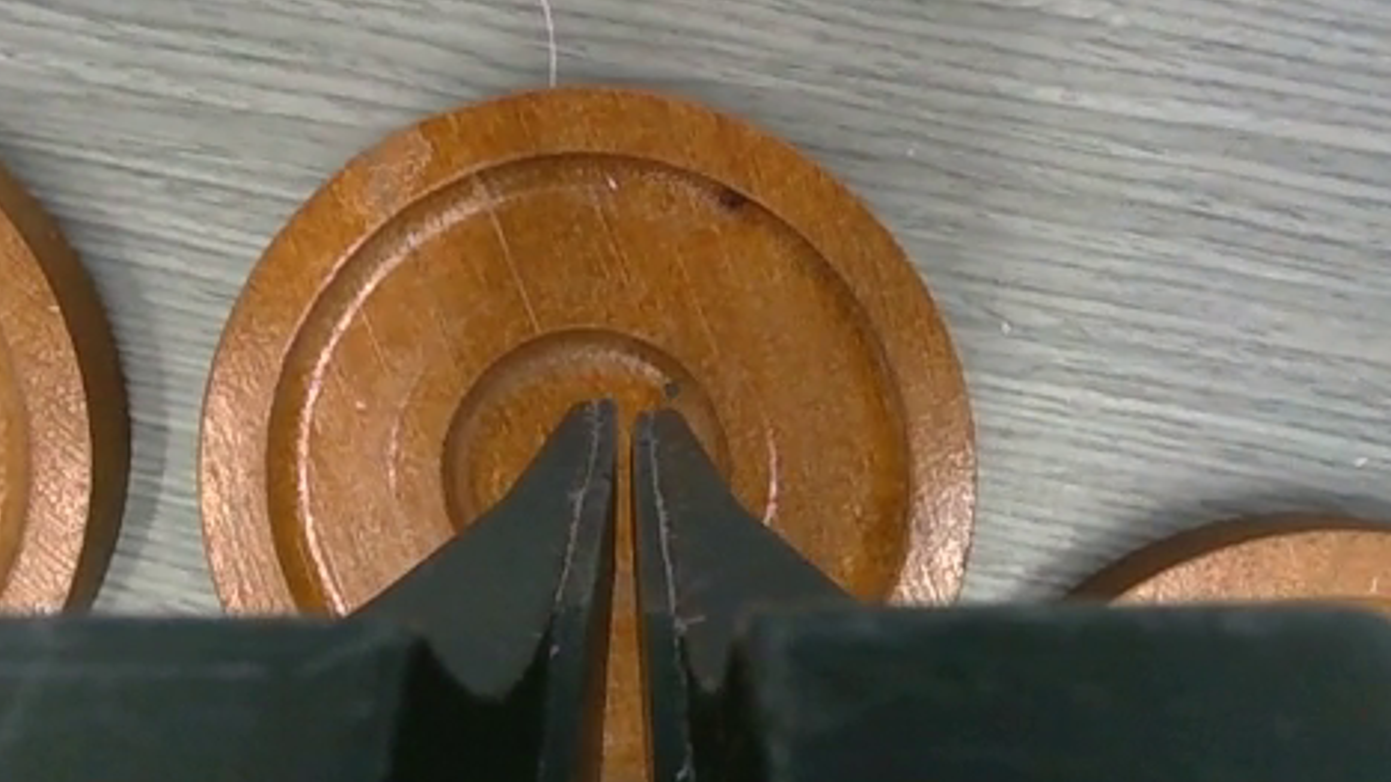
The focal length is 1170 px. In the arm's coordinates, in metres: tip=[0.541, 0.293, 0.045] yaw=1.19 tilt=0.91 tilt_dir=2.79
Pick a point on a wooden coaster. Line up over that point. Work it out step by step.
Wooden coaster: at (539, 251)
Where the gripper would land: (629, 419)
Error right in the picture ≈ -0.012 m
Error up in the picture ≈ 0.023 m
Picture right, in the arm's axes = (cos(yaw), sin(yaw)) = (cos(1.19), sin(1.19)) = (0.372, 0.928)
Picture up, in the arm's axes = (-sin(yaw), cos(yaw)) = (-0.928, 0.372)
Move = error right × picture right + error up × picture up = -0.012 × (0.372, 0.928) + 0.023 × (-0.928, 0.372) = (-0.026, -0.003) m
Goal = tip + move = (0.541, 0.293) + (-0.026, -0.003) = (0.515, 0.290) m
Length of the move = √((-0.026)² + (-0.003)²) = 0.026 m
Lined up already (within 0.02 m)? 0.026 ≥ 0.02, so no
